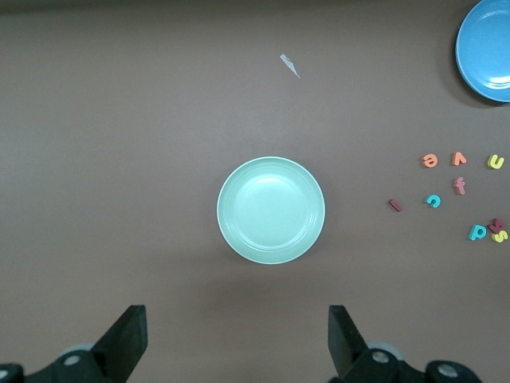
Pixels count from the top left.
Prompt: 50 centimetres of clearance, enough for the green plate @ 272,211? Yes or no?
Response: Yes.

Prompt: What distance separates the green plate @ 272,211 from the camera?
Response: About 58.4 centimetres.

